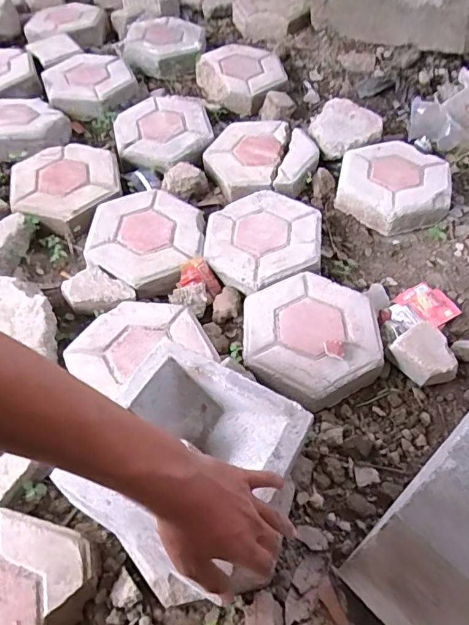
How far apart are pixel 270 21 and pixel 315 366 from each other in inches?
43.64

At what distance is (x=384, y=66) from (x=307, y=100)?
0.221 m

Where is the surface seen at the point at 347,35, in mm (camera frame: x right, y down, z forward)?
(296, -728, 1246)

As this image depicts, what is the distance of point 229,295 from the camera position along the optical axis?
790 mm

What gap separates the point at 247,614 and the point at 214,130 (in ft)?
2.920

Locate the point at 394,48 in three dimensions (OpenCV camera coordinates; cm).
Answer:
(40.0, -66.2, 118.8)

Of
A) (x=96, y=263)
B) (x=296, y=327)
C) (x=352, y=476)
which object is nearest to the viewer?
(x=352, y=476)

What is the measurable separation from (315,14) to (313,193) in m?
0.665

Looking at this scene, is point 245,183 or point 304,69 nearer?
point 245,183

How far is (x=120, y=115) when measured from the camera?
1.026 meters

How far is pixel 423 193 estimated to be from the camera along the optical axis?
2.801 ft

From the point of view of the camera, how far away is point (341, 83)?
1164 millimetres

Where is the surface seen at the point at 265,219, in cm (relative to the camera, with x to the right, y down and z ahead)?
(5.5, -16.4, 83.9)

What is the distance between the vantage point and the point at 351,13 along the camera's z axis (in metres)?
1.222

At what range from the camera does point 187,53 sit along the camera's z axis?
1204 millimetres

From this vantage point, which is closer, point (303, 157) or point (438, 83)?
point (303, 157)

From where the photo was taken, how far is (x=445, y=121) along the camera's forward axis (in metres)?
0.972

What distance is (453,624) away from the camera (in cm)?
36.9

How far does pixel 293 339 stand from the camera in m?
0.685

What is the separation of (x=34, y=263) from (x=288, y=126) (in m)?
0.589

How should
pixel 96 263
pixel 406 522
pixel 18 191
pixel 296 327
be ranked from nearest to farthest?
1. pixel 406 522
2. pixel 296 327
3. pixel 96 263
4. pixel 18 191

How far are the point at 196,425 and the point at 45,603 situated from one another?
0.237 m

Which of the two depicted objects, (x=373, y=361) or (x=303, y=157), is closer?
(x=373, y=361)
